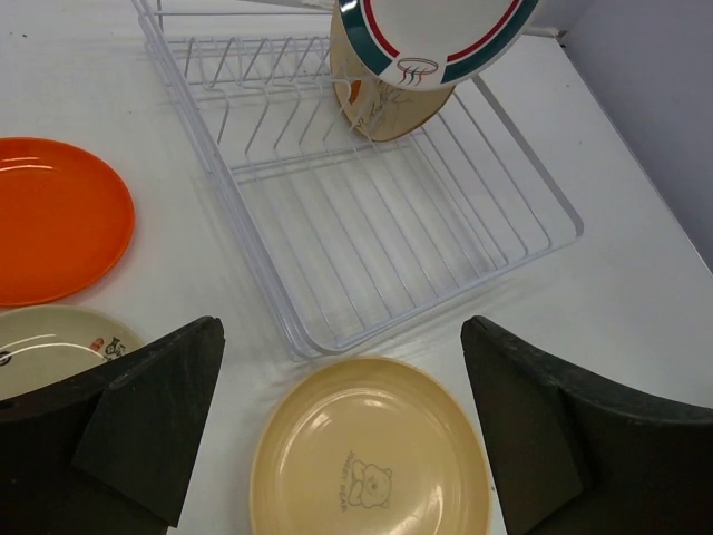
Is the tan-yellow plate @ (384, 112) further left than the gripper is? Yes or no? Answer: no
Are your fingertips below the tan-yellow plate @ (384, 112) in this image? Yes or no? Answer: Yes.
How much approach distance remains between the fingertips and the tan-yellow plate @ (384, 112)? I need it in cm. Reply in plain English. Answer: Only counting the approach direction, the tan-yellow plate @ (384, 112) is forward of the fingertip plane by 35.2 centimetres.
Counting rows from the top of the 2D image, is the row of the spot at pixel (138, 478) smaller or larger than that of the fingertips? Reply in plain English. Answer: The row number is larger for the spot at pixel (138, 478).
